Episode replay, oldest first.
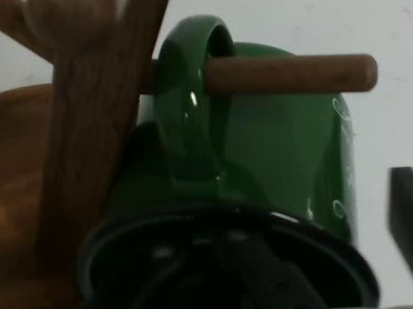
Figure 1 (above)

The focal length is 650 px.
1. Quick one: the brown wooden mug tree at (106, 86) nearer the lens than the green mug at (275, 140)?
Yes
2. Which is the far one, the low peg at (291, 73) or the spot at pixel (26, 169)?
The spot at pixel (26, 169)
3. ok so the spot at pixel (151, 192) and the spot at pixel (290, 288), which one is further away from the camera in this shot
The spot at pixel (151, 192)
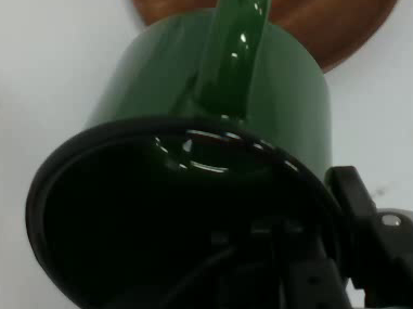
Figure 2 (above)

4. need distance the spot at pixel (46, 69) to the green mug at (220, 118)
8.1 inches
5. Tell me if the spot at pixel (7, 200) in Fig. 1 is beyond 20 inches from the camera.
No
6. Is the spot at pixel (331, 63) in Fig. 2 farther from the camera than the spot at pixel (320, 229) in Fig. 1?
Yes
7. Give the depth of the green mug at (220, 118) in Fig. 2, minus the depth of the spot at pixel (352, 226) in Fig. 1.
-1.5 inches
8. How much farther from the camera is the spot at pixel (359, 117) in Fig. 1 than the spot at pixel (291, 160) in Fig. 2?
8.0 inches
